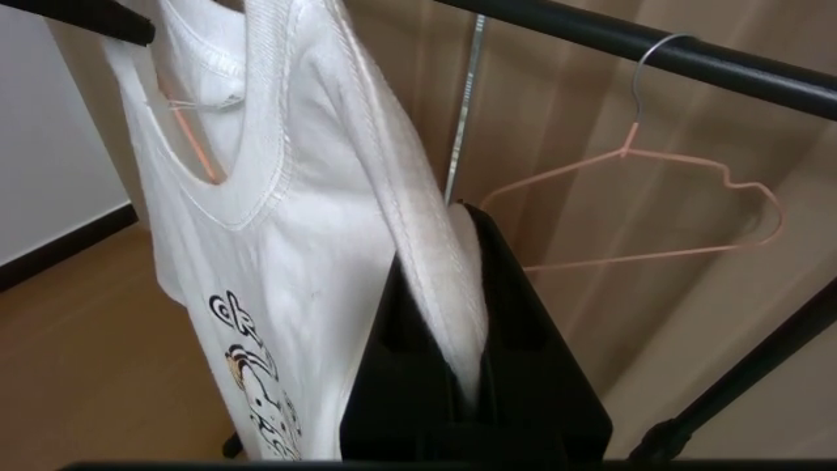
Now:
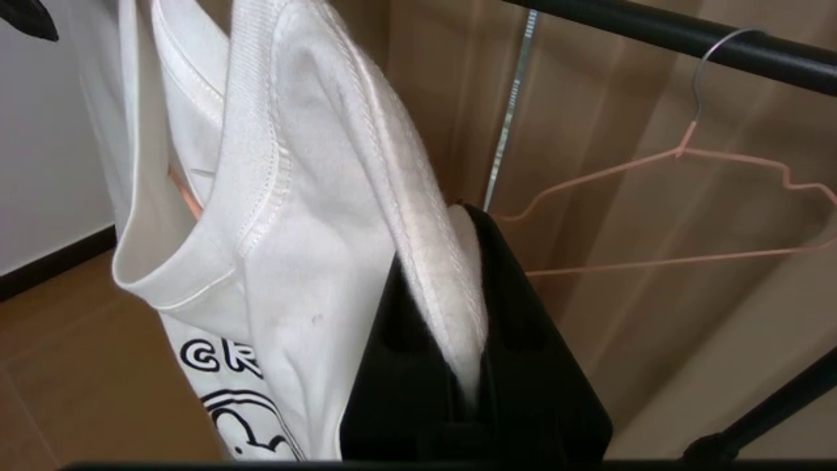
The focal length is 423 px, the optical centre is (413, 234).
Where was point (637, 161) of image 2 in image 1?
[587, 160]
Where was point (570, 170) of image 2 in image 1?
[524, 169]
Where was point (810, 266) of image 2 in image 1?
[746, 257]
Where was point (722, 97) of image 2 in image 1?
[663, 97]
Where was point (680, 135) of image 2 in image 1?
[624, 135]
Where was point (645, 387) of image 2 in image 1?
[602, 378]
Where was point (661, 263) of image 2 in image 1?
[612, 258]
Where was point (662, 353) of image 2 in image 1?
[617, 345]
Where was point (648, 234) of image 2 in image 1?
[599, 230]
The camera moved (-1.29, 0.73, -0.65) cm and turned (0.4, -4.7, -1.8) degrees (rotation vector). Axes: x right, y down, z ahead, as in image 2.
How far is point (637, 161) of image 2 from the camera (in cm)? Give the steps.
Same point in image 1: (587, 160)
Lens distortion: small
Corrected for the turn = (587, 160) rotated by (-0.4, 4.7, 1.8) degrees = (631, 167)
Shift in x = 631 − 637 = -6 px, too small to triangulate
Depth ≈ 54.5 cm
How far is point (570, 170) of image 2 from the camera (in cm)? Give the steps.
Same point in image 1: (524, 169)
Lens distortion: small
Corrected for the turn = (524, 169) rotated by (-0.4, 4.7, 1.8) degrees = (564, 175)
Shift in x = 564 − 570 = -6 px, too small to triangulate
Depth ≈ 61.6 cm
